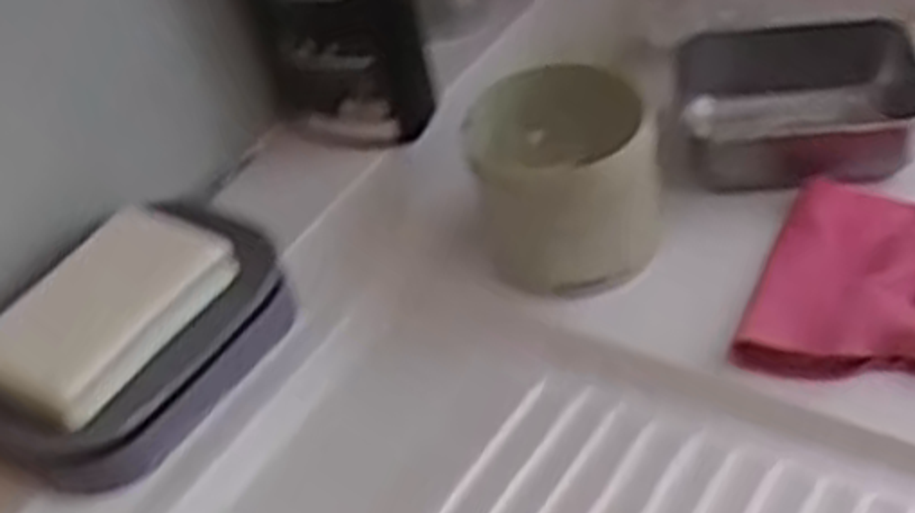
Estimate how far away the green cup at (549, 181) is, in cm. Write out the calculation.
Endpoints: (561, 63), (561, 297)
Physical size ≈ 12.1 cm
Size in the image = 297 - 63 = 234 px
Focal length ≈ 1240 px
Distance = focal length × physical size / size in the image = 1240 × 12.1 / 234 = 64.1 cm
